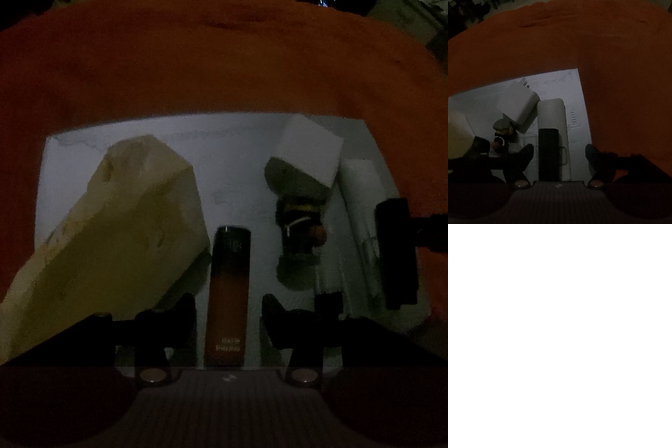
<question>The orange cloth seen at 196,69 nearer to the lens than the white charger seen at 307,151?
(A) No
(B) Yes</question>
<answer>A</answer>
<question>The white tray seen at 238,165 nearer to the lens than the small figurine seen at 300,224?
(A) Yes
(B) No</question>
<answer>B</answer>
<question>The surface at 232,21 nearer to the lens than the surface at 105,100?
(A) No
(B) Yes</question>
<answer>A</answer>
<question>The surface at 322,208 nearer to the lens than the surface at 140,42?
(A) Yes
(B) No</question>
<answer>A</answer>
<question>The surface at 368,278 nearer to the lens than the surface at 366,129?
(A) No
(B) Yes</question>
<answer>B</answer>
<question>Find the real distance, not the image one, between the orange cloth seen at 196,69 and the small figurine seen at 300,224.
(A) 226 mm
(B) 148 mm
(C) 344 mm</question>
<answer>A</answer>
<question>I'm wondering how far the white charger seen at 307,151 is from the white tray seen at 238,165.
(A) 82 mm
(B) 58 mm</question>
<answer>B</answer>
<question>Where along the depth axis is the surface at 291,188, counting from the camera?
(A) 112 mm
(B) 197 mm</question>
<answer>B</answer>
